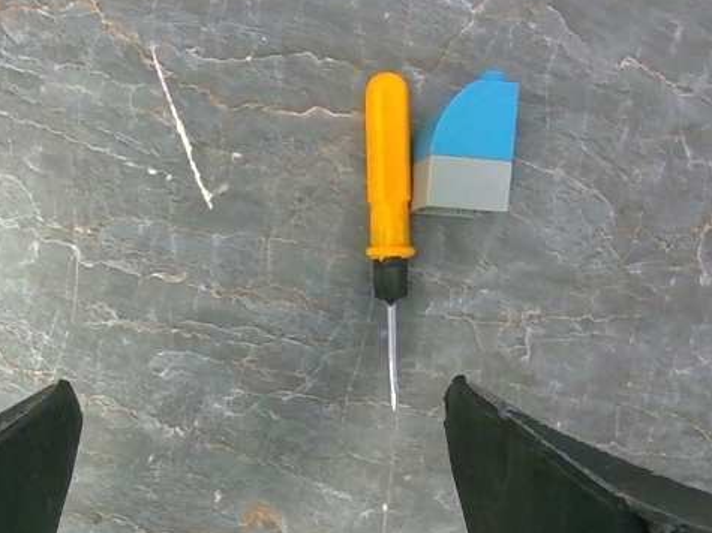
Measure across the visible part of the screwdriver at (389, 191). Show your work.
True size ~ 13.8 cm
Edges: (388, 72), (393, 407)
Size in the image = sqrt((393 - 388)**2 + (407 - 72)**2) = 335 px
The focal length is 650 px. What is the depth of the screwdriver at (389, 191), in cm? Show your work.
Distance = focal length * true size / size in the image = 650 * 13.8 / 335 = 26.8 cm
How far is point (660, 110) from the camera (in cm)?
27.6
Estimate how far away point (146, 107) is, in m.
0.262
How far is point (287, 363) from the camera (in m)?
0.275
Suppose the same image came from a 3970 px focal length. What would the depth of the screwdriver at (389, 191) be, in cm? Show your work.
Distance = focal length * true size / size in the image = 3970 * 13.8 / 335 = 163.5 cm
